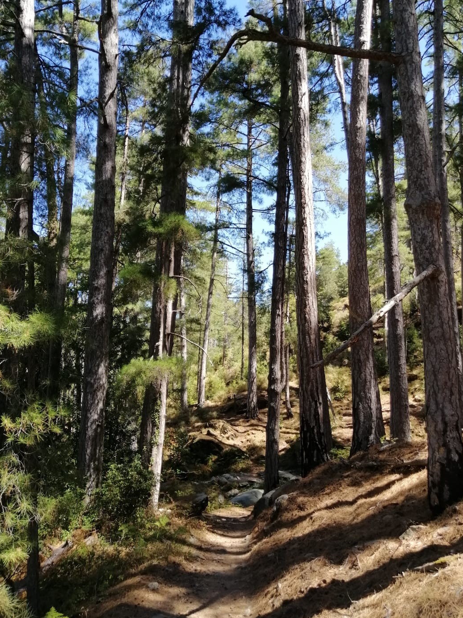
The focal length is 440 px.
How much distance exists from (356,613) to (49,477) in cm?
335

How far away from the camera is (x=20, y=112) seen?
5280mm

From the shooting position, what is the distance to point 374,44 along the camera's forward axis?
10.8 m

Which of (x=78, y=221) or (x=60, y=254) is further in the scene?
(x=78, y=221)

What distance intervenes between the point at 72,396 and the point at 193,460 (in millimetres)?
5771

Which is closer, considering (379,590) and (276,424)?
(379,590)

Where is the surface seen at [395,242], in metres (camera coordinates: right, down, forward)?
(3.90, -1.58, 10.39)

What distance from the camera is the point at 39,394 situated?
16.8ft

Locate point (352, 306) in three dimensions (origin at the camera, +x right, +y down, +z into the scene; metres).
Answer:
(2.30, -0.04, 8.35)

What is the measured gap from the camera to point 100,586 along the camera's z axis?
549 cm

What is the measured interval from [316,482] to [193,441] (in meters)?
9.08

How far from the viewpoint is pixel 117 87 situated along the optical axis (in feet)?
28.2

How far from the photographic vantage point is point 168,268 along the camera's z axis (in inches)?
348

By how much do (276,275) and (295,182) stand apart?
2489 mm

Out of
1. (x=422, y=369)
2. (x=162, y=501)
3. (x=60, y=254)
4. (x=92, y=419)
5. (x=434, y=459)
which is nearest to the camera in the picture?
(x=434, y=459)

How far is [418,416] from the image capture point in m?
15.6

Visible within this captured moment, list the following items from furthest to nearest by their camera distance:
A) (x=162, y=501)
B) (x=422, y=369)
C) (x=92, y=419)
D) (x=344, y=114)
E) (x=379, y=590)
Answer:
(x=422, y=369) → (x=344, y=114) → (x=162, y=501) → (x=92, y=419) → (x=379, y=590)

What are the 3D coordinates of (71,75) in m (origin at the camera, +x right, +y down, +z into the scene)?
(-4.21, -6.13, 11.56)

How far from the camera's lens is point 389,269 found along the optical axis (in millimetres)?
10158

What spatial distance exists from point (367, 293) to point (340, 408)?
11.8 meters

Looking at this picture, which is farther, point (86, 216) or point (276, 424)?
point (86, 216)

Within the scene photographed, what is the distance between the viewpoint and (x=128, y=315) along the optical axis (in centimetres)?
1324

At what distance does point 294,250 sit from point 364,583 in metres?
11.0
